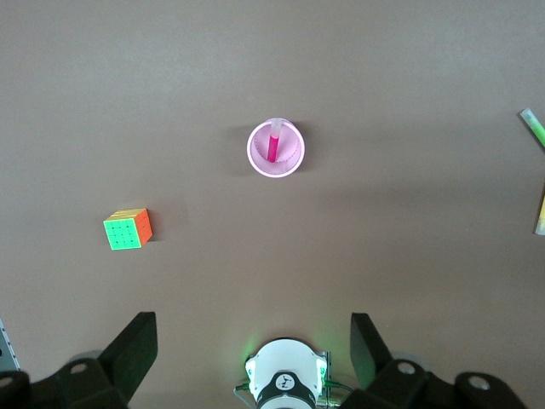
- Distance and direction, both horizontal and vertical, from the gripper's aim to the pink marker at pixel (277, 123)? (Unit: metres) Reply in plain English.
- The planar move that aligns the end effector with the pink marker at pixel (277, 123) is 0.013 meters right and 0.163 meters up.
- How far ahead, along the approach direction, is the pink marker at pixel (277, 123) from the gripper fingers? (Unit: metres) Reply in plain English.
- Looking down the gripper's axis, the fingertips are behind the pink marker at pixel (277, 123) by 0.363 meters.
